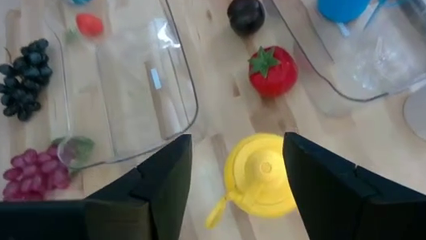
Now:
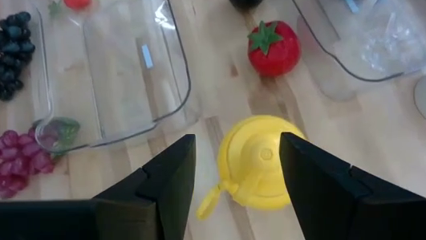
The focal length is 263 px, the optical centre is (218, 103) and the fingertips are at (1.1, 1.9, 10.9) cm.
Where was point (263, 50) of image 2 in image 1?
[263, 74]
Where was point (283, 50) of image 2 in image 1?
[281, 73]
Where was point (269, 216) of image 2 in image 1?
[271, 223]
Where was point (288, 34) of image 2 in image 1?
[285, 58]
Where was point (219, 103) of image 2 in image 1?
[223, 122]
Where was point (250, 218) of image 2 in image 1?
[253, 226]
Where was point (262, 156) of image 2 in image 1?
[263, 169]
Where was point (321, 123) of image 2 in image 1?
[318, 138]
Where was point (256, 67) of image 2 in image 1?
[257, 88]
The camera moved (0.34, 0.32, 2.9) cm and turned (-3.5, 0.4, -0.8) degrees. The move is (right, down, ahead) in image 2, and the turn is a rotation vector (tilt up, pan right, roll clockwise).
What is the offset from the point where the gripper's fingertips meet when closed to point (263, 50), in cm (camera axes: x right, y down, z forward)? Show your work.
Match in image 1: (263, 74)
Lens distortion: small
With the camera's turn undone = (263, 74) rotated by (3.5, -0.4, 0.8) degrees = (262, 58)
Parallax in y = 58 − 50 = 8 px, too small to triangulate
Depth by eye ≈ 30.3 cm
Right of the camera = (x − centre x) × depth ÷ focal length = (263 − 218) × 30.3 ÷ 263 = 5.2 cm
Down from the camera = (y − centre y) × depth ÷ focal length = (50 − 103) × 30.3 ÷ 263 = -6.1 cm
From the fingertips = (right, down, depth) − fingertips = (5.2, -6.1, 30.3) − (1.1, 1.9, 10.9) = (4.1, -8.0, 19.4) cm
Between the fingers? no
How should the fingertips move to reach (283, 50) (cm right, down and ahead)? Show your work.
Match in image 1: (281, 73)
Lens distortion: small
With the camera's turn undone = (281, 73) rotated by (3.5, -0.4, 0.8) degrees = (280, 58)
Parallax in y = 58 − 50 = 8 px, too small to triangulate
Depth by eye ≈ 29.7 cm
Right of the camera = (x − centre x) × depth ÷ focal length = (283 − 218) × 29.7 ÷ 263 = 7.3 cm
Down from the camera = (y − centre y) × depth ÷ focal length = (50 − 103) × 29.7 ÷ 263 = -6.0 cm
From the fingertips = (right, down, depth) − fingertips = (7.3, -6.0, 29.7) − (1.1, 1.9, 10.9) = (6.2, -7.9, 18.8) cm
Between the fingers? no
